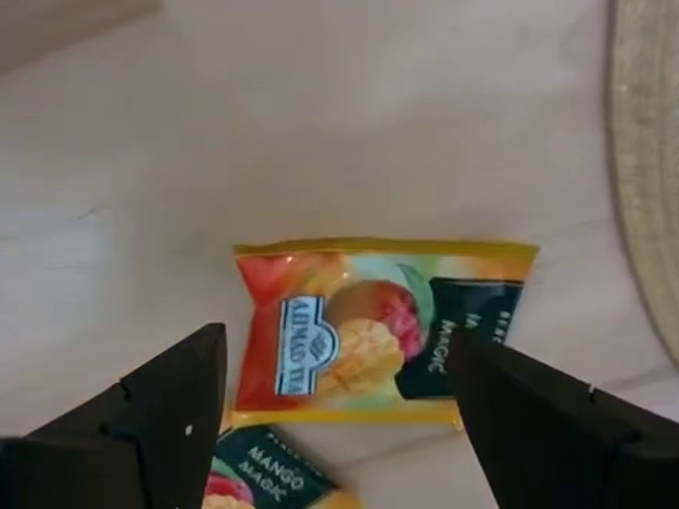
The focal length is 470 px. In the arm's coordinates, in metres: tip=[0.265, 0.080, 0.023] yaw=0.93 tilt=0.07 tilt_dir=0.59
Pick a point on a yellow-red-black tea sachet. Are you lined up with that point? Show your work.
Yellow-red-black tea sachet: at (377, 334)
Going straight down, the gripper lands at: (331, 299)
Error right in the picture ~ 0.014 m
Error up in the picture ~ -0.011 m
Picture right, in the arm's axes = (cos(yaw), sin(yaw)) = (cos(0.93), sin(0.93)) = (0.598, 0.802)
Picture up, in the arm's axes = (-sin(yaw), cos(yaw)) = (-0.802, 0.598)
Move = error right * picture right + error up * picture up = 0.014 * (0.598, 0.802) + (-0.011) * (-0.802, 0.598) = (0.017, 0.005) m
New position = tip + move = (0.265, 0.080) + (0.017, 0.005) = (0.282, 0.085) m
Length of the move = sqrt(0.017**2 + 0.005**2) = 0.018 m
Lined up (within 0.02 m)? 0.018 < 0.02, so yes
